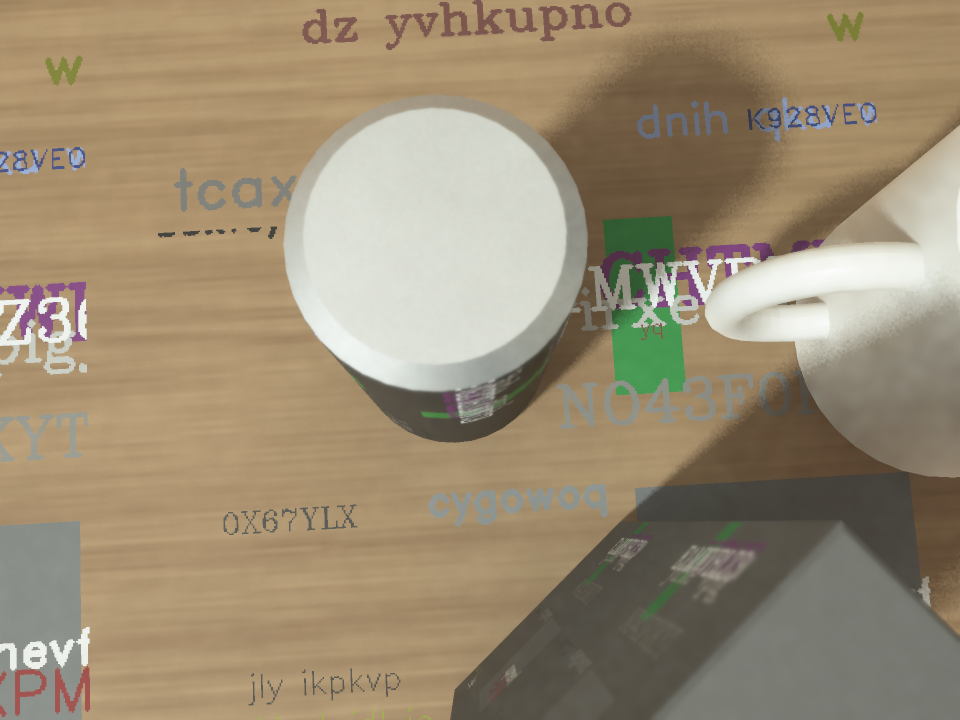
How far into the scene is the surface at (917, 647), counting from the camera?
About 121 mm.
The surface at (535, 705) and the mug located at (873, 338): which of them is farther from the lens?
The mug located at (873, 338), it's more distant.
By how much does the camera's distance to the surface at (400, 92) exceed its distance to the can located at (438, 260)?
Approximately 144 mm.
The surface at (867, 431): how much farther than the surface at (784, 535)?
163 mm, approximately.
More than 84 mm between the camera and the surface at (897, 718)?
Yes.
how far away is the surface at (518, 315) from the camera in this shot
Somewhere near 191 mm.
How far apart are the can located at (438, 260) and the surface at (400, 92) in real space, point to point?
It's about 158 mm.
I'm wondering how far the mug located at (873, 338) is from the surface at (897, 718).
That's roughly 160 mm.
